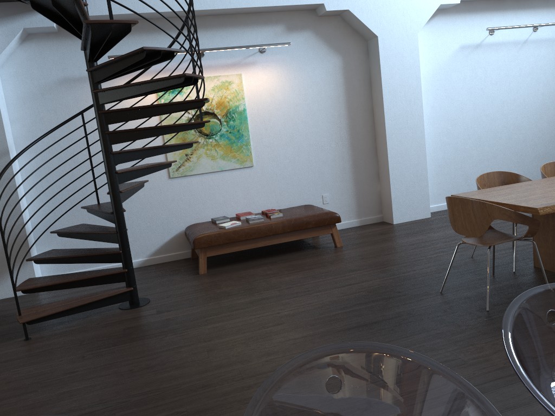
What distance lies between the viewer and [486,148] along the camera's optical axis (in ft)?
24.2

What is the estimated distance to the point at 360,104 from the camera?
6701mm

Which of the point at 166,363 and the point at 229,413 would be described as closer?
the point at 229,413

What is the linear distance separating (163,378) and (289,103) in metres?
4.22

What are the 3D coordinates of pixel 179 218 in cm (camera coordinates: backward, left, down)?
(-618, 127, 14)

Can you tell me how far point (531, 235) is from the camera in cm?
369

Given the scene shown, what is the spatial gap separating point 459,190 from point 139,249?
15.7ft

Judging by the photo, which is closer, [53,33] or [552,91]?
[53,33]

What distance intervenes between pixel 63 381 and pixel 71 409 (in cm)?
43

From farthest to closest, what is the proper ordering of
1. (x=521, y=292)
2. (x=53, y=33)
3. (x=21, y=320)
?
(x=53, y=33)
(x=21, y=320)
(x=521, y=292)

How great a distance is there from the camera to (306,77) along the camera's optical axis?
253 inches

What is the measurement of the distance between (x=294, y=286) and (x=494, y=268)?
181cm

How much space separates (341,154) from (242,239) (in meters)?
2.09

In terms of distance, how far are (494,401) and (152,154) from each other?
362 cm

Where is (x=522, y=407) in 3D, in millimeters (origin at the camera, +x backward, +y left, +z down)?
(-2397, -1220, 993)

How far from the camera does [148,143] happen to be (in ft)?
17.7

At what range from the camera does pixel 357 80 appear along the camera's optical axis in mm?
6646

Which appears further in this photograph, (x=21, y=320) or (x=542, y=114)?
(x=542, y=114)

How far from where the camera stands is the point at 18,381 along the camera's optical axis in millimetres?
3355

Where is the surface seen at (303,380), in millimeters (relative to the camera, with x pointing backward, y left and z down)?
(-1035, -55, 372)

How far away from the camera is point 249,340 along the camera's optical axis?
139 inches

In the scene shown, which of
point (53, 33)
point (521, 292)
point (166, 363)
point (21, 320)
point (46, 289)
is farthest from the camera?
point (53, 33)

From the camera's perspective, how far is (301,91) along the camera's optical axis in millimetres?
6439
